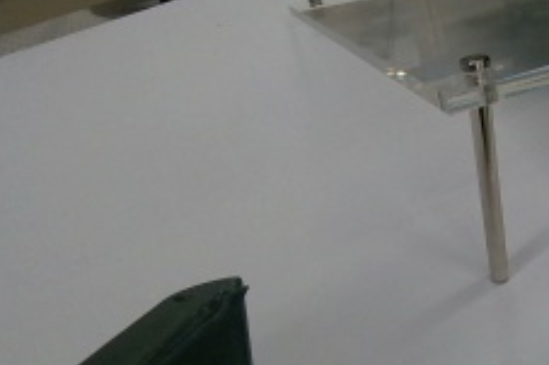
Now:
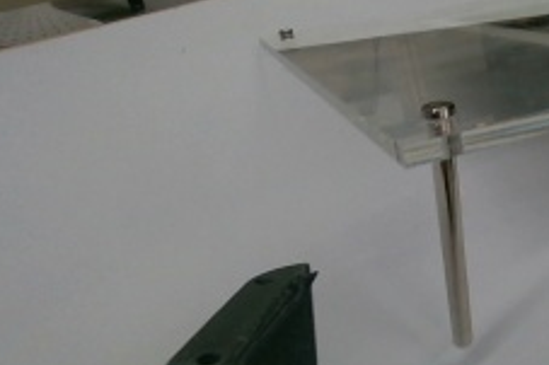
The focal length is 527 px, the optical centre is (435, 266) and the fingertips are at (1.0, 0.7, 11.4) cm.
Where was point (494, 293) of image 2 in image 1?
[527, 219]
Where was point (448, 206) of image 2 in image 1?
[485, 149]
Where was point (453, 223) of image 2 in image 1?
[489, 164]
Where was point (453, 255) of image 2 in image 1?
[489, 195]
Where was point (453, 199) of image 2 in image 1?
[489, 142]
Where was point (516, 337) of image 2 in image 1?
out of view
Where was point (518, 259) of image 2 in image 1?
out of view
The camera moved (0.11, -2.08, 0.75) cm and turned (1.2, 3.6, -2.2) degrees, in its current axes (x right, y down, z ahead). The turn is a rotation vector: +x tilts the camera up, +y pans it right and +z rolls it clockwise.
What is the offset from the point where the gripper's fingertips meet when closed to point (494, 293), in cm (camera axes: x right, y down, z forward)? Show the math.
Match in image 1: (527, 219)
Lens distortion: small
With the camera's turn undone = (527, 219) rotated by (-1.2, -3.6, 2.2) degrees = (495, 233)
Shift in y = 233 - 293 = -60 px
Pixels from centre = 233 - 266 = -33 px
Depth = (focal length × move down - pixels from centre × move ahead) / shift = (527 × (-2.08) - (-33) × 0.75) / (-60) = (-1096.16 - (-24.75)) / (-60) = -1071.41 / (-60) = 17.9 cm
Right of the camera = (x - centre x) × depth / focal length = (494 - 435) × 17.9 / 527 = 2.0 cm
Down from the camera = (y - centre y) × depth / focal length = (293 - 266) × 17.9 / 527 = 0.9 cm
Offset = (right, down, depth) - fingertips = (2.0, 0.9, 17.9) - (1.0, 0.7, 11.4) = (1.0, 0.2, 6.5) cm
Between the fingers? no
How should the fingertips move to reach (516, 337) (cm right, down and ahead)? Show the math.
Match in image 1: out of view, so can't triangulate
Depth ≈ 17.0 cm
Right of the camera = (x - centre x) × depth / focal length = (516 - 435) × 17.0 / 527 = 2.6 cm
Down from the camera = (y - centre y) × depth / focal length = (337 - 266) × 17.0 / 527 = 2.3 cm
Offset = (right, down, depth) - fingertips = (2.6, 2.3, 17.0) - (1.0, 0.7, 11.4) = (1.6, 1.6, 5.6) cm
Between the fingers? no
